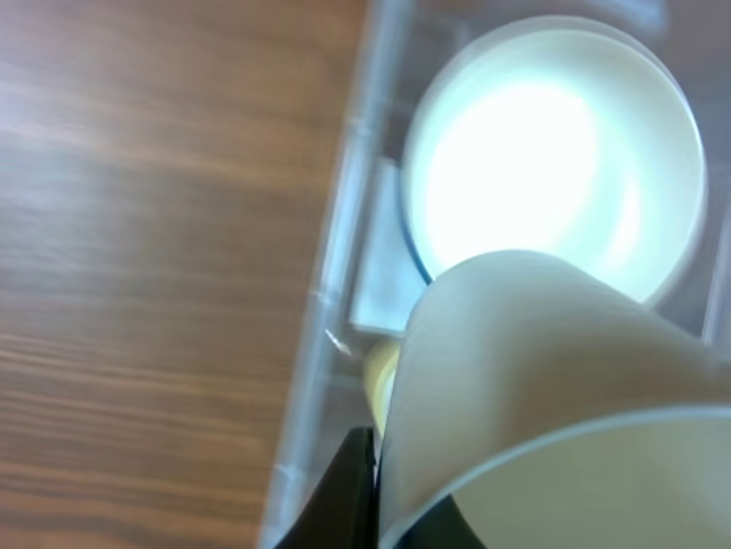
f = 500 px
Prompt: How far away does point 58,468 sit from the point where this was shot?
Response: 32.9 cm.

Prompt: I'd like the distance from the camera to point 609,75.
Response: 31.5 cm.

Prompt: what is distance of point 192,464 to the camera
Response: 34.5 cm.

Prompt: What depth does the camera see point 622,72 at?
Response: 31.2 cm.

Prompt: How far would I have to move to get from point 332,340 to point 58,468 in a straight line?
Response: 19.6 cm.

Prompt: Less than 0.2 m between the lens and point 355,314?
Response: No.

